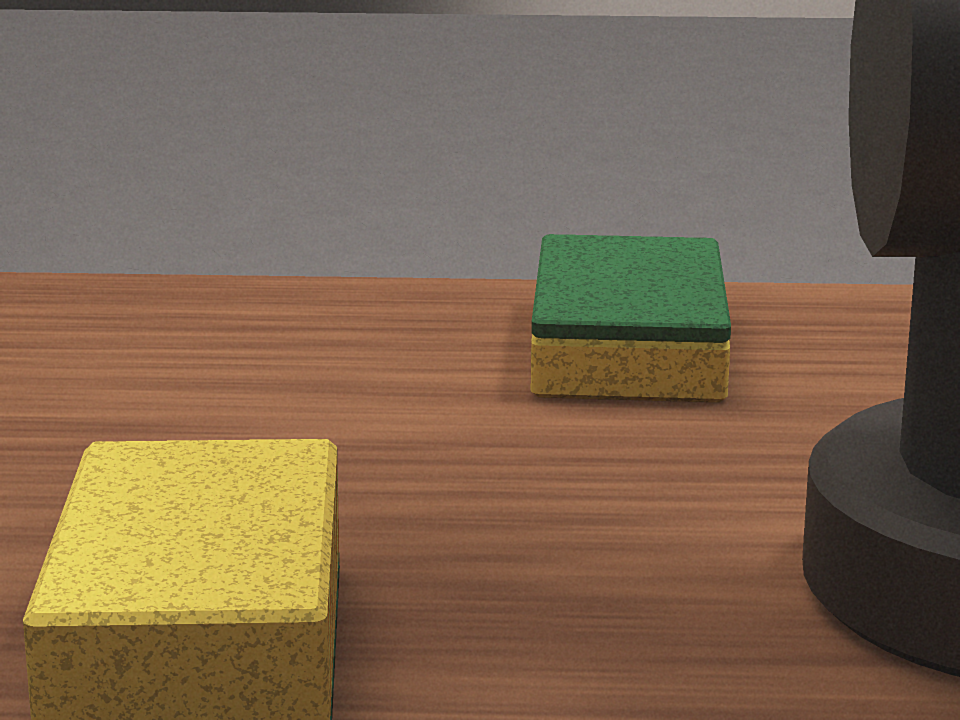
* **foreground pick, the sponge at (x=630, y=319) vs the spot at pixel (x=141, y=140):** the sponge at (x=630, y=319)
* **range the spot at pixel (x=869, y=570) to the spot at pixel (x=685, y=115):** 352.1 cm
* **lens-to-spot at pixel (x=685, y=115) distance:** 393.6 cm
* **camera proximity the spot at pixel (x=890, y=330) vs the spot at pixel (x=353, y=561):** the spot at pixel (x=353, y=561)
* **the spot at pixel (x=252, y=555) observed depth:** 43.9 cm
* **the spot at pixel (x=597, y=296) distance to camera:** 63.9 cm
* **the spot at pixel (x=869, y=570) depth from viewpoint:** 46.8 cm
